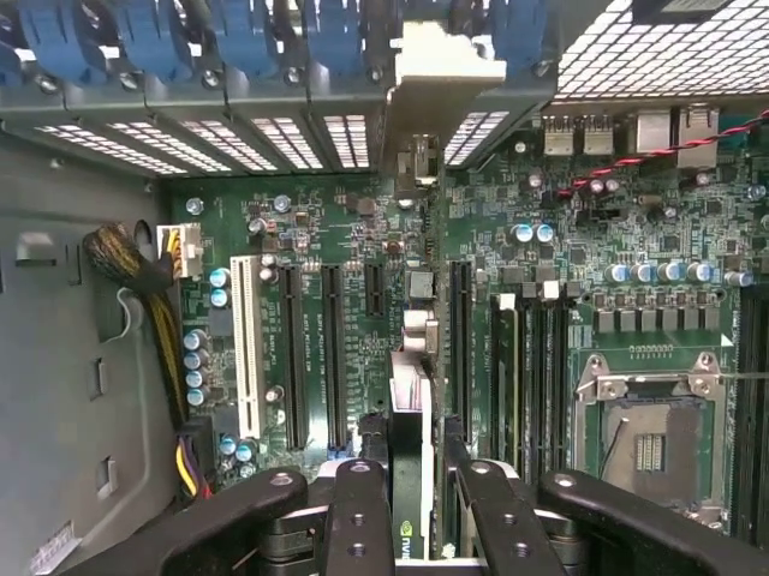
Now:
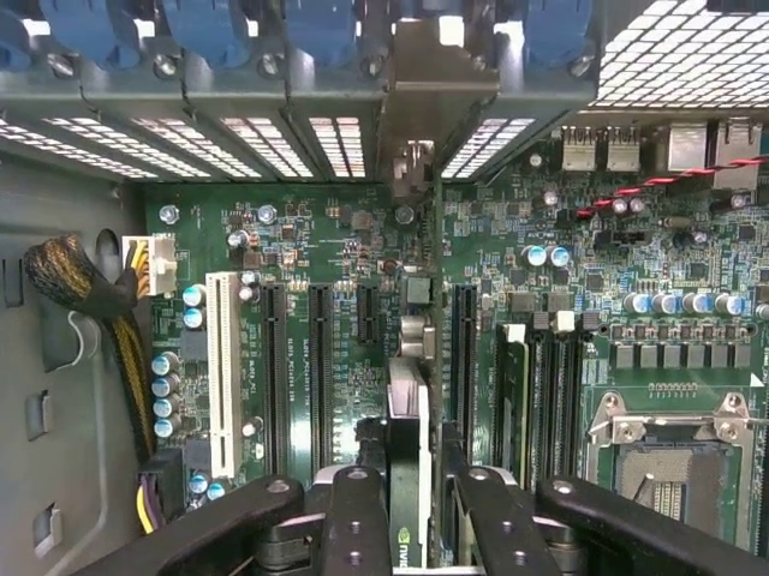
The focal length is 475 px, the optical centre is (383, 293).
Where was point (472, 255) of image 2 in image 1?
[467, 234]
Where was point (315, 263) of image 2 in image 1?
[326, 246]
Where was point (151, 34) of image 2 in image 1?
[199, 54]
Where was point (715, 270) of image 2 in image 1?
[686, 242]
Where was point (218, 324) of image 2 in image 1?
[241, 302]
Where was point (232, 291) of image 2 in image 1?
[253, 272]
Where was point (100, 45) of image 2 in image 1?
[164, 64]
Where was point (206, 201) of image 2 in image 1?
[227, 193]
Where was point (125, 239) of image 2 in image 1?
[159, 228]
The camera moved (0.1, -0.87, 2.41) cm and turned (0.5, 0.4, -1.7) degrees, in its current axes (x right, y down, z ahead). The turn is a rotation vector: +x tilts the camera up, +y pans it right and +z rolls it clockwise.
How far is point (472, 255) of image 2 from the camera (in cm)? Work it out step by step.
In image 1: (467, 234)
Lens distortion: small
With the camera's turn undone = (467, 234) rotated by (-0.5, -0.4, 1.7) degrees = (465, 241)
Disparity in y = 241 − 255 = -14 px
Pixels from centre = 241 − 293 = -52 px
Depth = (focal length × move down − pixels from centre × move ahead) ÷ disparity = (475 × (-0.87) − (-52) × 2.41) ÷ (-14) = (-413.25 − (-125.32)) ÷ (-14) = -287.93 ÷ (-14) = 20.6 cm
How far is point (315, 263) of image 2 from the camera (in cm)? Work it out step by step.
In image 1: (326, 246)
Lens distortion: small
With the camera's turn undone = (326, 246) rotated by (-0.5, -0.4, 1.7) degrees = (324, 248)
Disparity in y = 248 − 263 = -15 px
Pixels from centre = 248 − 293 = -45 px
Depth = (focal length × move down − pixels from centre × move ahead) ÷ disparity = (475 × (-0.87) − (-45) × 2.41) ÷ (-15) = (-413.25 − (-108.45)) ÷ (-15) = -304.8 ÷ (-15) = 20.3 cm
